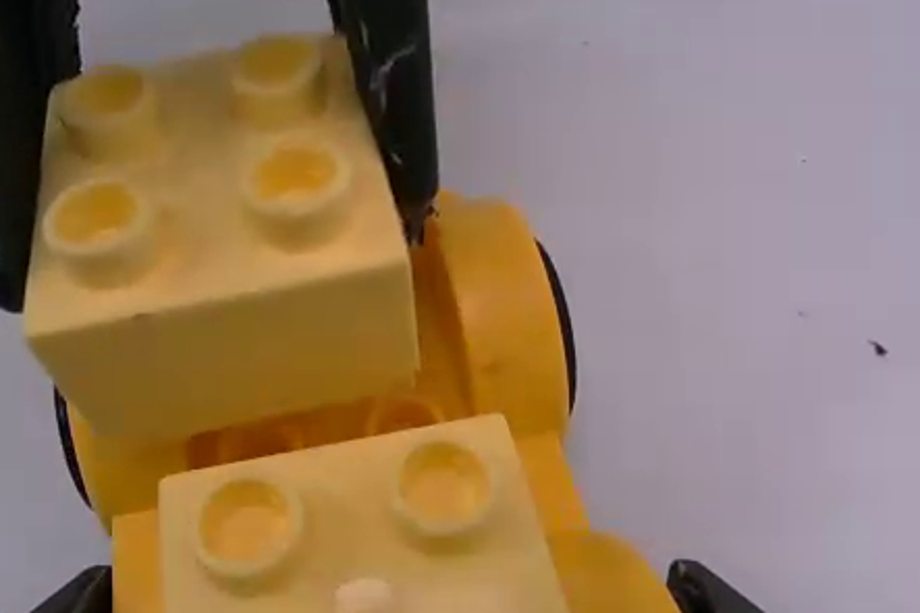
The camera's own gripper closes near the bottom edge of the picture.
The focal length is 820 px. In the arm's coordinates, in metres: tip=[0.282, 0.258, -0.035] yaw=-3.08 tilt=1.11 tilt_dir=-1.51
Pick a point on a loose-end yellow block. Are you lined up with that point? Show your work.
Loose-end yellow block: at (212, 252)
Spot straight below the gripper: (398, 611)
Error right in the picture ≈ -0.015 m
Error up in the picture ≈ 0.015 m
Picture right, in the arm's axes = (cos(yaw), sin(yaw)) = (cos(-3.08), sin(-3.08)) = (-0.998, -0.062)
Picture up, in the arm's axes = (-sin(yaw), cos(yaw)) = (0.062, -0.998)
Move = error right × picture right + error up × picture up = -0.015 × (-0.998, -0.062) + 0.015 × (0.062, -0.998) = (0.016, -0.014) m
Target = tip + move = (0.282, 0.258) + (0.016, -0.014) = (0.298, 0.244) m
Length of the move = √(0.016² + (-0.014)²) = 0.021 m
Lined up (within 0.02 m)? 0.021 ≥ 0.02, so no
